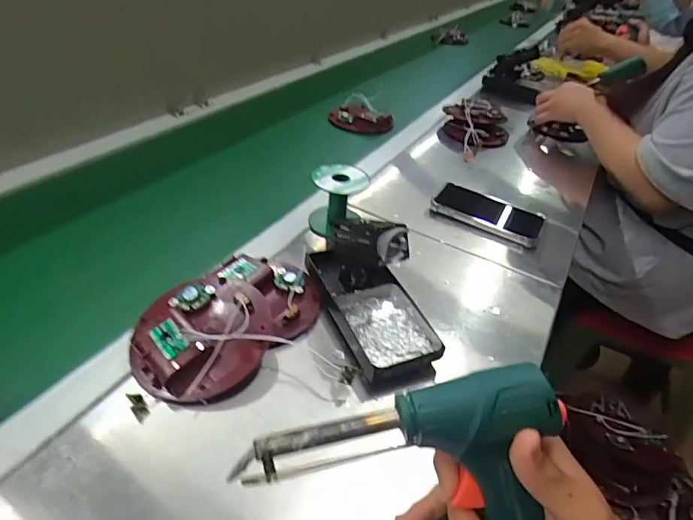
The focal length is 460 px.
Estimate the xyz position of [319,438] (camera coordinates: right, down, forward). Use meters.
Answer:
(-0.015, 0.100, 0.256)

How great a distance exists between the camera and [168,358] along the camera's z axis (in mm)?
365

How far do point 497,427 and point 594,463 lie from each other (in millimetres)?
551

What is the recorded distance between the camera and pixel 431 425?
9.92 inches

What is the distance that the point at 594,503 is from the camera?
0.25 meters

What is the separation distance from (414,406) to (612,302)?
0.78m

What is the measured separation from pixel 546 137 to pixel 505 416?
0.77 metres

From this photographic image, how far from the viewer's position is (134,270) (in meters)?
0.62

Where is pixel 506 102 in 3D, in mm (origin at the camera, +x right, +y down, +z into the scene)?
(371, -364, 1057)

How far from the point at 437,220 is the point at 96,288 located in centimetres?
46.2

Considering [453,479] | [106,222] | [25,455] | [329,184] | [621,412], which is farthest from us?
[621,412]

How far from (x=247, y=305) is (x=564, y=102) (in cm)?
72.8

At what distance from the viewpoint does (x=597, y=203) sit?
859 mm

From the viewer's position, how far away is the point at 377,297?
0.47 meters

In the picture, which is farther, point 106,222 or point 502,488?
point 106,222

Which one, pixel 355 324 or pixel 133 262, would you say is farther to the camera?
pixel 133 262

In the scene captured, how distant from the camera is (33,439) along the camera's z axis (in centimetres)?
32.9

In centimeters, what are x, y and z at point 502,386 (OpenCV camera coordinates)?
(8.8, 7.2, 25.9)

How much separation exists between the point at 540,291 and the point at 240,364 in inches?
14.02

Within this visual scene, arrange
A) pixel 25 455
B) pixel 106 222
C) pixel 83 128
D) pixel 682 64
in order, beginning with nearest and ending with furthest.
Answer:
pixel 25 455, pixel 106 222, pixel 682 64, pixel 83 128

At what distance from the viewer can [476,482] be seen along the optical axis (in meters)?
0.27

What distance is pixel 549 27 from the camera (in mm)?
1763

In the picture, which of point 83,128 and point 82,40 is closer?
point 82,40
